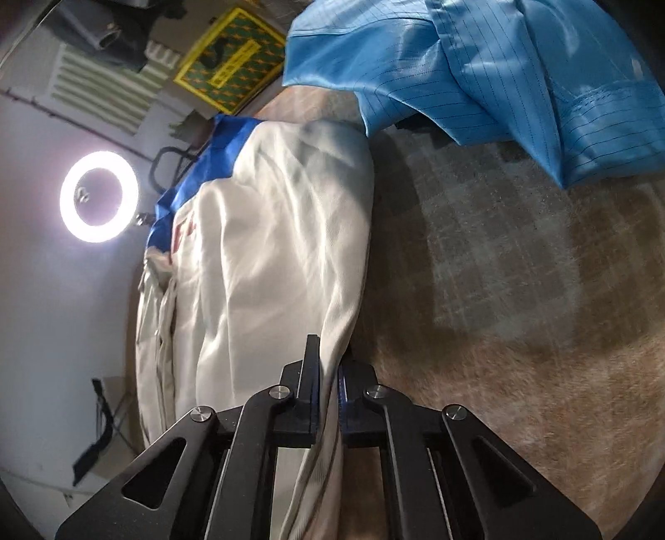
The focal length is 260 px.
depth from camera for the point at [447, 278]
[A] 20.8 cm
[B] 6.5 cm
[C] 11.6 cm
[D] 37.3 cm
[C]
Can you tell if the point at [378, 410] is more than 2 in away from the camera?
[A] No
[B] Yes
[B]
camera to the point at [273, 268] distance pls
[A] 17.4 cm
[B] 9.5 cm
[A]
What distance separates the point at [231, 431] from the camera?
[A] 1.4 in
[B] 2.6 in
[B]
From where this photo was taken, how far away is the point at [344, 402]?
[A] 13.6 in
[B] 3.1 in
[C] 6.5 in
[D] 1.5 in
[B]
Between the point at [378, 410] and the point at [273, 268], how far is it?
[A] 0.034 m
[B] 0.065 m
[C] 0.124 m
[C]
